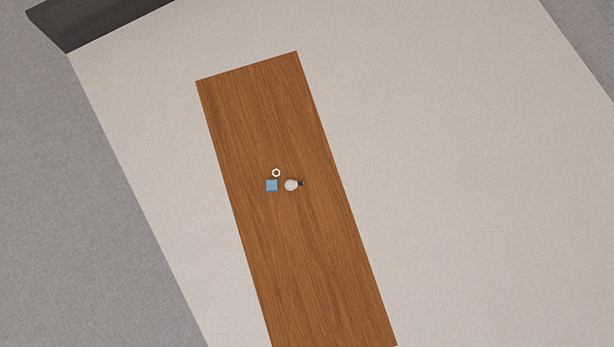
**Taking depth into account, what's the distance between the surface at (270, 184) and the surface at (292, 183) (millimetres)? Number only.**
43

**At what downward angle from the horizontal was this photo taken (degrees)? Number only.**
77

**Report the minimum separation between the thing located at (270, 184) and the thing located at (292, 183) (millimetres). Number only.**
14

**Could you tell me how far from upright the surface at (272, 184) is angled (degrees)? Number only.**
89

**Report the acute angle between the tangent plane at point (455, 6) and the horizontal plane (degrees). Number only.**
0

